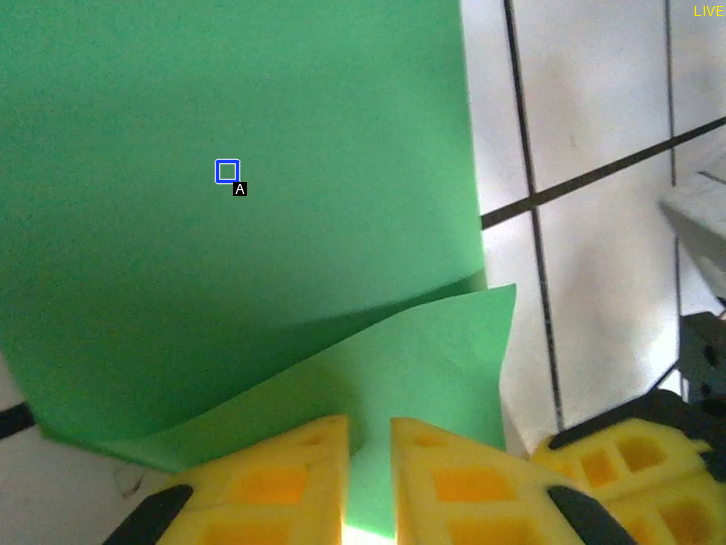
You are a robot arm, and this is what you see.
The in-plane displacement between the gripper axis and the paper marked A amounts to 25 millimeters left and 54 millimeters up.
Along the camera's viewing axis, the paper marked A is 78 millimeters out.
